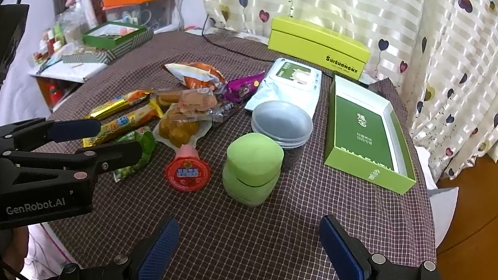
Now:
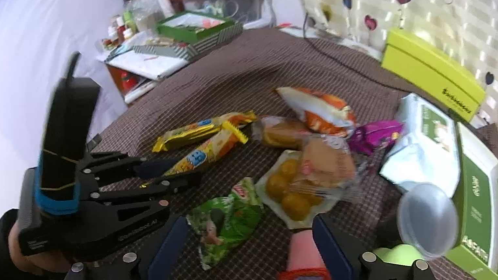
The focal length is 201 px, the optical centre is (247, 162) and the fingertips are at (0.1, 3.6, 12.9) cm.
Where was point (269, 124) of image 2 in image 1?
[161, 91]
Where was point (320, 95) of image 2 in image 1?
[195, 64]
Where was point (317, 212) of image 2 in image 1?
[195, 139]
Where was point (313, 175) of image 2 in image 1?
[184, 107]
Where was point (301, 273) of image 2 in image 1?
[178, 164]
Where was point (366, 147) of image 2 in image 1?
[235, 96]
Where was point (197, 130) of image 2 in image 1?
[113, 104]
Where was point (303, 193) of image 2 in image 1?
[180, 124]
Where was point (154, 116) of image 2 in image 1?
[82, 103]
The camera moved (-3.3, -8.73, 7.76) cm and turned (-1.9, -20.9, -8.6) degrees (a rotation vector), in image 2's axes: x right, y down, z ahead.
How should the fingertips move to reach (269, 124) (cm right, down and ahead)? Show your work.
Match in image 1: (161, 91)
Lens distortion: too large to triangulate
Depth by eye: about 22.3 cm
Right of the camera = (x - centre x) * depth / focal length = (269 - 247) * 22.3 / 201 = 2.4 cm
Down from the camera = (y - centre y) * depth / focal length = (124 - 162) * 22.3 / 201 = -4.2 cm
From the fingertips = (right, down, depth) - fingertips = (2.4, -4.2, 22.3) - (0.1, 3.6, 12.9) = (2.3, -7.8, 9.4) cm
Between the fingers? no
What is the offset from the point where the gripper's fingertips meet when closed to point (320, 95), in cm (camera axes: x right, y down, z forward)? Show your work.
Match in image 1: (195, 64)
Lens distortion: too large to triangulate
Depth by eye: about 18.8 cm
Right of the camera: about 7.5 cm
Down from the camera: about -6.8 cm
From the fingertips = (right, down, depth) - fingertips = (7.5, -6.8, 18.8) - (0.1, 3.6, 12.9) = (7.4, -10.4, 5.9) cm
Between the fingers? no
